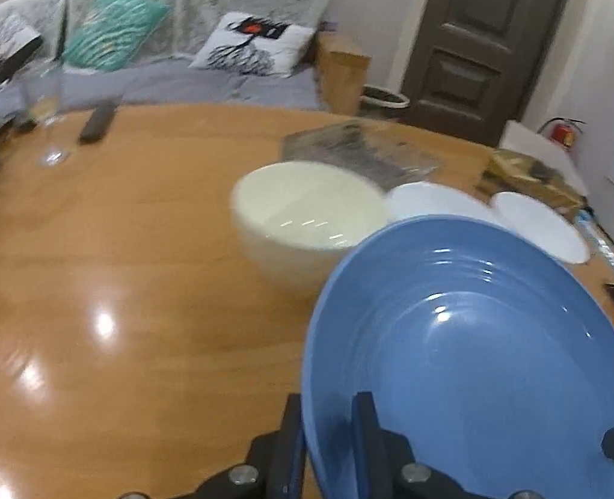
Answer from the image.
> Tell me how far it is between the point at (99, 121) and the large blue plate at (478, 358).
596 mm
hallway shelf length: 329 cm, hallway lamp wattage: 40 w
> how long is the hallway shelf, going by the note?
the hallway shelf is 329 cm long.
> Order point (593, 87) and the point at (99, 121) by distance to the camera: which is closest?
the point at (99, 121)
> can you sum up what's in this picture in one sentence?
a gripper is at a blue plate over a shiny wooden table with some pale dishes on it, and there's a sofa with cushions and a dark door in the background.
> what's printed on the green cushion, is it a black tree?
no, the black tree is on the white cushion
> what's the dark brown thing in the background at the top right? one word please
door
